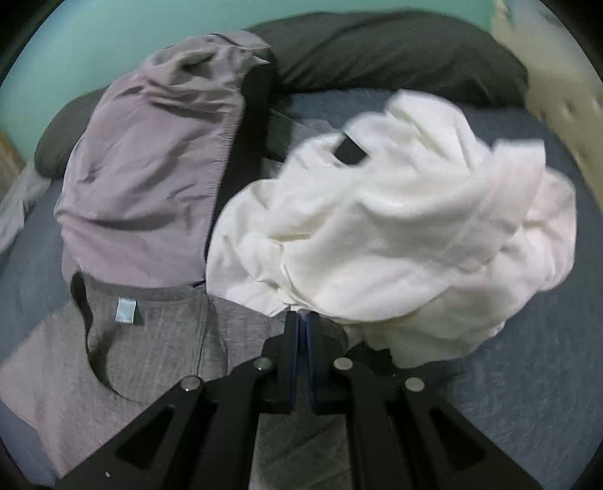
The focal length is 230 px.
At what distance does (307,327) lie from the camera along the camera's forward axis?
4.18 inches

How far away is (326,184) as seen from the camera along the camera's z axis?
116mm

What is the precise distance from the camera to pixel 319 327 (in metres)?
0.103

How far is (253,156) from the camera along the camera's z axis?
209 mm

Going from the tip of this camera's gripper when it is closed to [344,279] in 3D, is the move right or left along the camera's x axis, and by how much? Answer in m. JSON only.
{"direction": "right", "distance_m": 0.021}

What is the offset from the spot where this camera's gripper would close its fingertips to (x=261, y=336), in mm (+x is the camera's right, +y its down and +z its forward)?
(-30, 21, 35)

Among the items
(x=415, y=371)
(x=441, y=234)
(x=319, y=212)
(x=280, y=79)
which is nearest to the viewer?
(x=441, y=234)

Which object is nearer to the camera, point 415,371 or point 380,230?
point 380,230

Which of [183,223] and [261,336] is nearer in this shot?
[261,336]

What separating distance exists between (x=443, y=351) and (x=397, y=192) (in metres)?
0.079

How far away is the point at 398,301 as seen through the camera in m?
0.098

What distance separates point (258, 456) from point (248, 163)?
0.803 ft

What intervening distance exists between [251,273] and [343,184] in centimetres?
10.0

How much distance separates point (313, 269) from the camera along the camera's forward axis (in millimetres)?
123

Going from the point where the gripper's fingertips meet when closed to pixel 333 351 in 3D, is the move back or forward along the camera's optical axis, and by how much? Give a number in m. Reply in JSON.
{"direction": "back", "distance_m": 0.042}

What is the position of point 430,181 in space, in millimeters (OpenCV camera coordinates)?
(48, -28, 72)

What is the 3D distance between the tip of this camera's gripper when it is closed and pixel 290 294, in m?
0.028

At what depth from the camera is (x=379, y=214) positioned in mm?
85

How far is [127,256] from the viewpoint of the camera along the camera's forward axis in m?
0.198

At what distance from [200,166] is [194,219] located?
0.054 m

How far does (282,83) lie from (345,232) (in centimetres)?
47.8

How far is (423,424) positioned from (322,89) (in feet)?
1.851

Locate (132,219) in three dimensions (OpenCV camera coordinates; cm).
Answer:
(-17.2, -4.0, 19.0)

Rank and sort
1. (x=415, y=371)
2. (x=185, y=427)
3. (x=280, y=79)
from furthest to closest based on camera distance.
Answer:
(x=280, y=79)
(x=415, y=371)
(x=185, y=427)

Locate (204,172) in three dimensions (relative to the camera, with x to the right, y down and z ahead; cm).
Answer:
(-9.5, -8.5, 20.3)

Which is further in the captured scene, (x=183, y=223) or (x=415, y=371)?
(x=183, y=223)

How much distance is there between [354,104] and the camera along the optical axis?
0.378 meters
